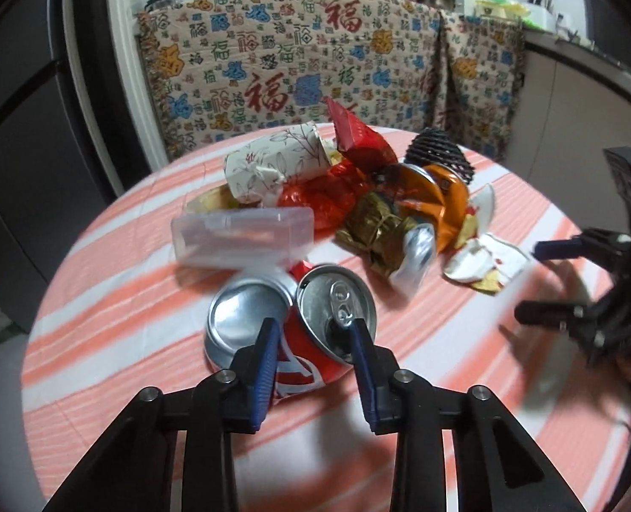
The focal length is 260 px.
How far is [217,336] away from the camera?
0.127 m

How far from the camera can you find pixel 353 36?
21.62 inches

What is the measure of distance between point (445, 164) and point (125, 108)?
2.100ft

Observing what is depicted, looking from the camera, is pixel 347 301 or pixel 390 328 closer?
pixel 347 301

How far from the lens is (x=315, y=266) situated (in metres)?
0.122

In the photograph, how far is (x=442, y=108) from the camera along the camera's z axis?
77.6 centimetres

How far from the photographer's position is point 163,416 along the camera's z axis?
0.059 meters

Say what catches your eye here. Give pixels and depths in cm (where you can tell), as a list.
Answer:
- red can [298,353]: 11.0 cm
- clear plastic box [244,237]

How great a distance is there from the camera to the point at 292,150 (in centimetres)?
18.2

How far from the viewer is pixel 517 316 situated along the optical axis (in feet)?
0.444

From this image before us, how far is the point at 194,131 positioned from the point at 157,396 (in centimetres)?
69.7

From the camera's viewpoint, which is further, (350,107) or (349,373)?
(350,107)

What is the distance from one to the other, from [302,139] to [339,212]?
0.064m

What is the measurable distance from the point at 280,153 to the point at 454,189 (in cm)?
14.1

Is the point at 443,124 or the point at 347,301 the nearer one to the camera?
the point at 347,301

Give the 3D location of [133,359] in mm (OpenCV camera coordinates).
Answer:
(-128, 73, 141)

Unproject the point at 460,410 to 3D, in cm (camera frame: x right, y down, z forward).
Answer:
(4.7, 4.9, 6.3)

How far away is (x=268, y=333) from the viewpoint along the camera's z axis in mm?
103
